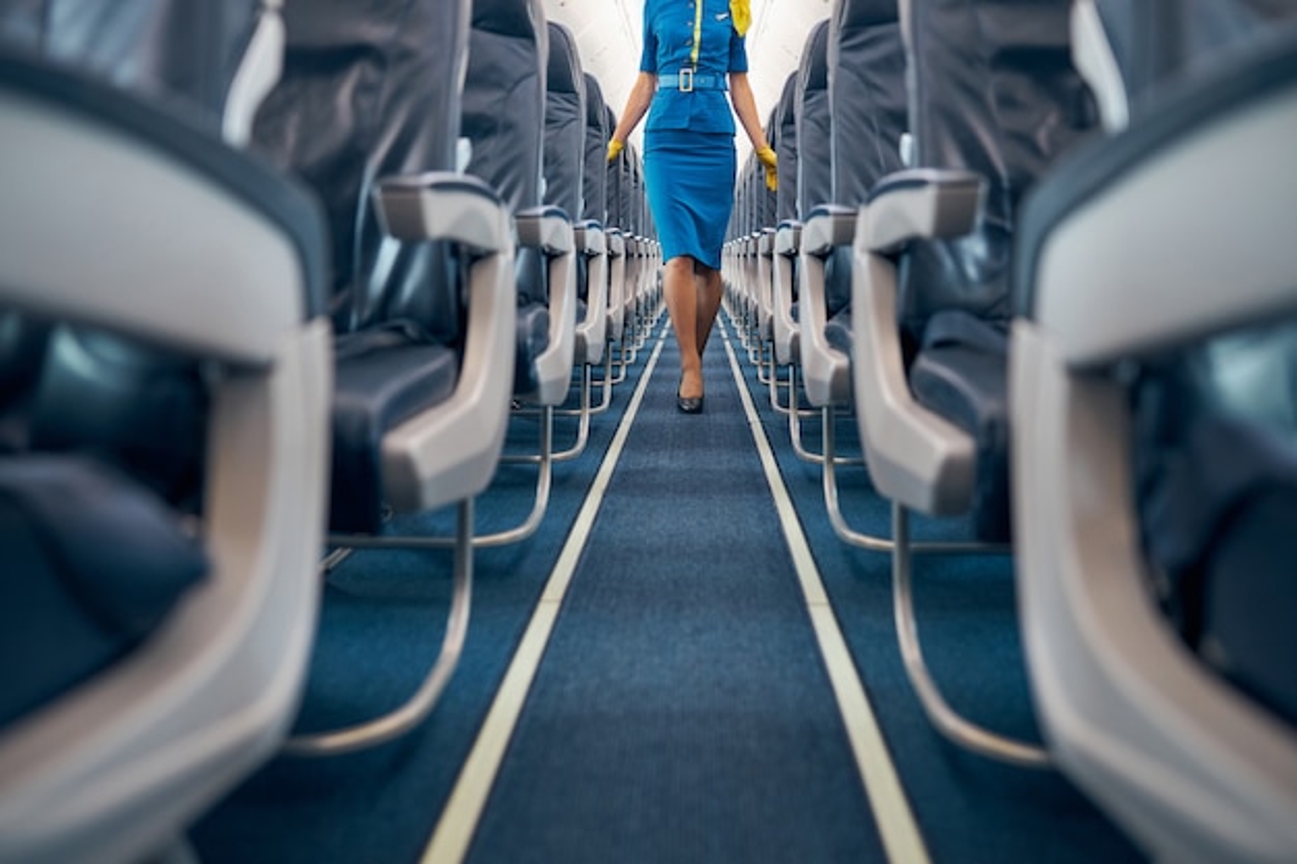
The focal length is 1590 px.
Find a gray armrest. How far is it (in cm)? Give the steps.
Position in the image: (490, 344)
Opposite edges: (448, 502), (460, 175)
Apparent size = √((460 − 448)² + (502 − 175)²) = 327 px
True size ≈ 36.1 cm
Distance = focal length × true size ÷ apparent size = 1590 × 36.1 ÷ 327 = 175.5 cm
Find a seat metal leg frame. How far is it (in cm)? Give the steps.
Position in the image: (920, 668)
Opposite edges: (891, 506), (989, 757)
Apparent size = √((989 − 891)² + (757 − 506)²) = 269 px
True size ≈ 29.5 cm
Distance = focal length × true size ÷ apparent size = 1590 × 29.5 ÷ 269 = 174.4 cm
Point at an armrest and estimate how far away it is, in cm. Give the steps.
Position in the image: (889, 400)
Opposite edges: (865, 210), (935, 512)
Apparent size = √((935 − 865)² + (512 − 210)²) = 310 px
True size ≈ 34.0 cm
Distance = focal length × true size ÷ apparent size = 1590 × 34.0 ÷ 310 = 174.4 cm
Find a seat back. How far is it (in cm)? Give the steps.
Position in the image: (815, 123)
Opposite edges: (804, 218), (815, 25)
Apparent size = √((815 − 804)² + (218 − 25)²) = 193 px
True size ≈ 47.3 cm
Distance = focal length × true size ÷ apparent size = 1590 × 47.3 ÷ 193 = 389.7 cm
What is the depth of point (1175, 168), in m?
1.064
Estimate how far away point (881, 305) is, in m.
1.847
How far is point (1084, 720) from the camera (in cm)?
116.8
